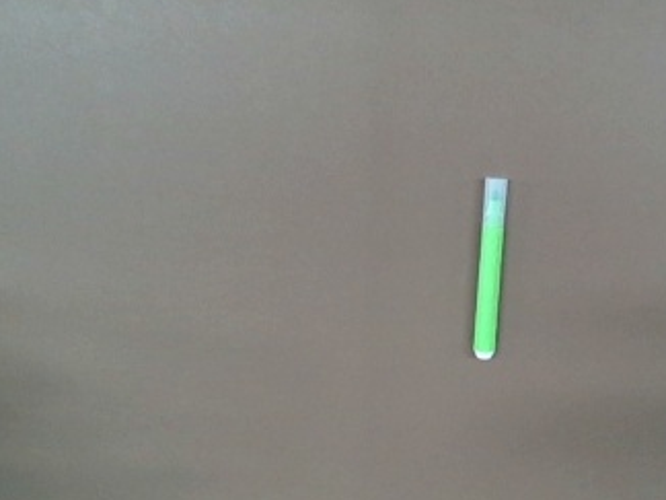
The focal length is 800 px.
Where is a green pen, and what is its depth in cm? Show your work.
Pixel: (496, 188)
Edge pixels: (484, 359), (496, 178)
Span in the image = √((496 - 484)² + (359 - 178)²) = 181 px
Real span ≈ 13.3 cm
Distance = focal length · real span / span in the image = 800 · 13.3 / 181 = 58.8 cm
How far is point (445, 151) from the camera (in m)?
0.565
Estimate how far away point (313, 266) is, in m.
0.581
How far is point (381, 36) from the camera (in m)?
0.547
